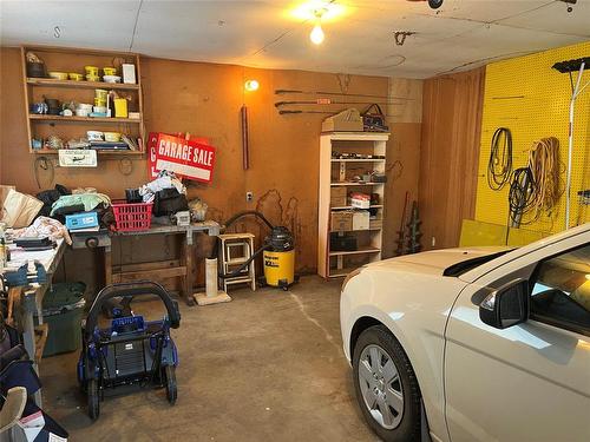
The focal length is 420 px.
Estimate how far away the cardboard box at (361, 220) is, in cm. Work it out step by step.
Endpoints: (361, 210), (361, 230)
True size: about 24.4 cm
Size in the image = 230 - 210 = 20 px
Depth = focal length * true size / size in the image = 420 * 24.4 / 20 = 512.4 cm
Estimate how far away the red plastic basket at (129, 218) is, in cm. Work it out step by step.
Endpoints: (113, 216), (152, 216)
True size: about 35.8 cm
Size in the image = 152 - 113 = 39 px
Depth = focal length * true size / size in the image = 420 * 35.8 / 39 = 385.5 cm
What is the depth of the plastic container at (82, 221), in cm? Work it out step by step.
Endpoints: (64, 222), (98, 219)
True size: about 29.3 cm
Size in the image = sqrt((98 - 64)^2 + (222 - 219)^2) = 34 px
Depth = focal length * true size / size in the image = 420 * 29.3 / 34 = 361.9 cm
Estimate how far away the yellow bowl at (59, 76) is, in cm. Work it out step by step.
Endpoints: (48, 74), (68, 76)
True size: about 18.5 cm
Size in the image = sqrt((68 - 48)^2 + (76 - 74)^2) = 20 px
Depth = focal length * true size / size in the image = 420 * 18.5 / 20 = 388.5 cm
